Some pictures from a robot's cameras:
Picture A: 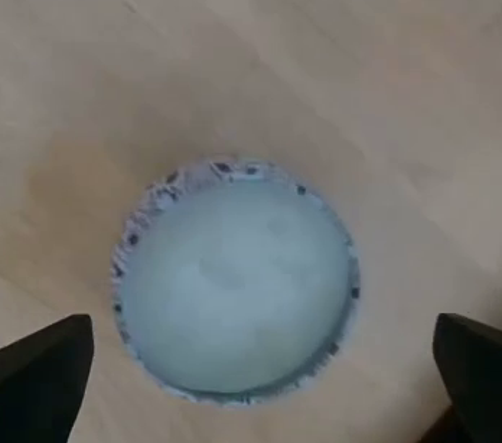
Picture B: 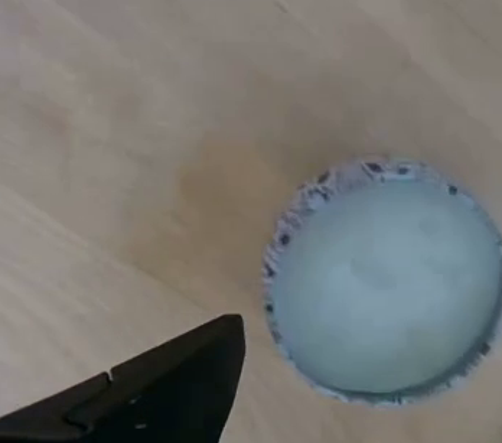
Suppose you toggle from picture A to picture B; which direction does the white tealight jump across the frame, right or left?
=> right
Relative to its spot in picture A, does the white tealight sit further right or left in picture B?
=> right
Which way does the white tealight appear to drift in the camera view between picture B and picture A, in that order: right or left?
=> left
